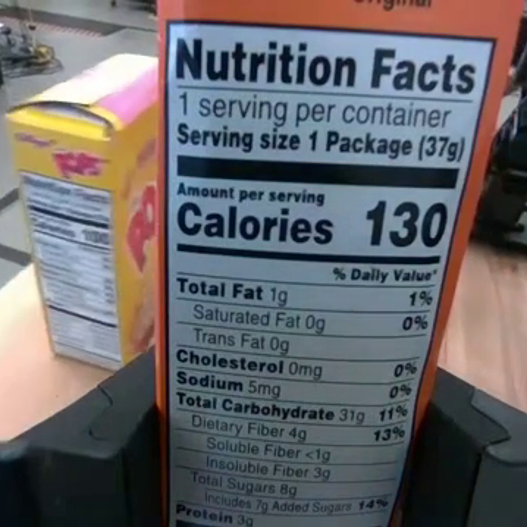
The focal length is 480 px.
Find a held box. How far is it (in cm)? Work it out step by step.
Position in the image: (307, 279)
Endpoints: (159, 263), (460, 264)
Apparent size = √((460 − 159)² + (264 − 263)²) = 301 px
Physical size ≈ 3.9 cm
Distance from the camera = focal length × physical size ÷ apparent size = 480 × 3.9 ÷ 301 = 6.2 cm
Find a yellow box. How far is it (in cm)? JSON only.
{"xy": [91, 220], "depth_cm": 17.2}
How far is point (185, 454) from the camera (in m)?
0.071
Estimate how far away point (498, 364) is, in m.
0.456
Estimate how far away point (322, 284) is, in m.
0.061
